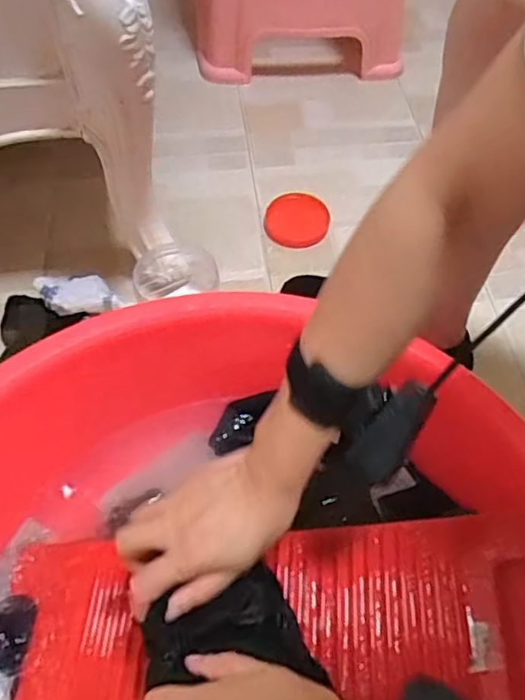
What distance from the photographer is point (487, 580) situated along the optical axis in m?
0.462

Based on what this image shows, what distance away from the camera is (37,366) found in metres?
0.567

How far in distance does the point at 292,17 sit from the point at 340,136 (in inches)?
8.83

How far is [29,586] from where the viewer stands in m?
0.594

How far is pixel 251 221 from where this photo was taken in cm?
91.9

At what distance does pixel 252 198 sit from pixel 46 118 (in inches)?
15.42

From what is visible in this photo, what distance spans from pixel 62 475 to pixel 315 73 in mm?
846

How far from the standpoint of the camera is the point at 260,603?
0.433 meters

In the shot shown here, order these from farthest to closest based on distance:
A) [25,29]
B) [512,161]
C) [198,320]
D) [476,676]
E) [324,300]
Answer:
[25,29]
[198,320]
[476,676]
[324,300]
[512,161]

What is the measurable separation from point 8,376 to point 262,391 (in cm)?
24.9

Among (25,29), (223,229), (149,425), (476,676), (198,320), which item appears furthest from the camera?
(223,229)

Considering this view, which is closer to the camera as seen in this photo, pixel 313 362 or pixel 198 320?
pixel 313 362

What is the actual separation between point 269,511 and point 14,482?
0.976 ft

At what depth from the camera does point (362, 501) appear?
0.615 metres

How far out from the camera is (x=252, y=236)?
0.888m

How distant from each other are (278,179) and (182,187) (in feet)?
0.492

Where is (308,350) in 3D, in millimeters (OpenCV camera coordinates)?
(31, -1, 396)

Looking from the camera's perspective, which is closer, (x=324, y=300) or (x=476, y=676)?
(x=324, y=300)

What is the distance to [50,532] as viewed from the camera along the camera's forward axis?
62.0 centimetres

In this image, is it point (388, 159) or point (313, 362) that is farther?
point (388, 159)

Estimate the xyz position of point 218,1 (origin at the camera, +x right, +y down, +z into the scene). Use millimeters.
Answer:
(-74, -580, 971)

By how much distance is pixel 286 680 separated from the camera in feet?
1.286

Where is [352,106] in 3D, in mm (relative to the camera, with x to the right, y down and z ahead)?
(163, -440, 1048)
